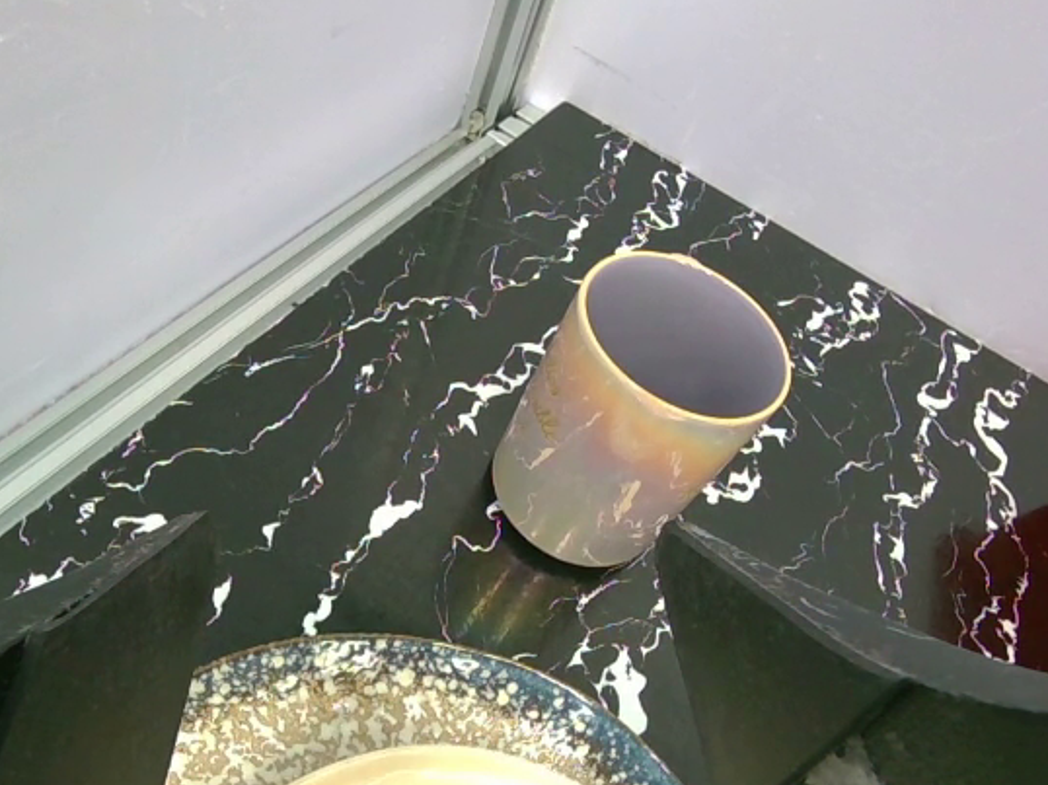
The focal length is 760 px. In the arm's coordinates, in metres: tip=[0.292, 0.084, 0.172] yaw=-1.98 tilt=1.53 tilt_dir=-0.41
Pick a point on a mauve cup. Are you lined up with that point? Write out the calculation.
Mauve cup: pixel (663, 373)
Going straight down, the gripper lands at: (339, 758)
Gap right in the picture ≈ 0.119 m
Gap up in the picture ≈ 0.156 m
Picture right, in the arm's axes = (cos(yaw), sin(yaw)) = (cos(-1.98), sin(-1.98)) = (-0.398, -0.917)
Picture up, in the arm's axes = (-sin(yaw), cos(yaw)) = (0.917, -0.398)
Move = gap right × picture right + gap up × picture up = 0.119 × (-0.398, -0.917) + 0.156 × (0.917, -0.398) = (0.096, -0.171) m
New position = tip + move = (0.292, 0.084) + (0.096, -0.171) = (0.388, -0.087) m
Distance to move = √(0.096² + (-0.171)²) = 0.196 m
Lined up (within 0.02 m)? 0.196 ≥ 0.02, so no
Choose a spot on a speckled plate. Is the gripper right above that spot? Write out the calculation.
Speckled plate: pixel (277, 710)
Going straight down, the gripper lands at: (339, 758)
Gap right in the picture ≈ -0.024 m
Gap up in the picture ≈ 0.013 m
Picture right, in the arm's axes = (cos(yaw), sin(yaw)) = (cos(-1.98), sin(-1.98)) = (-0.398, -0.917)
Picture up, in the arm's axes = (-sin(yaw), cos(yaw)) = (0.917, -0.398)
Move = gap right × picture right + gap up × picture up = -0.024 × (-0.398, -0.917) + 0.013 × (0.917, -0.398) = (0.021, 0.017) m
New position = tip + move = (0.292, 0.084) + (0.021, 0.017) = (0.313, 0.101) m
Distance to move = √(0.021² + 0.017²) = 0.027 m
Lined up (within 0.02 m)? 0.027 ≥ 0.02, so no
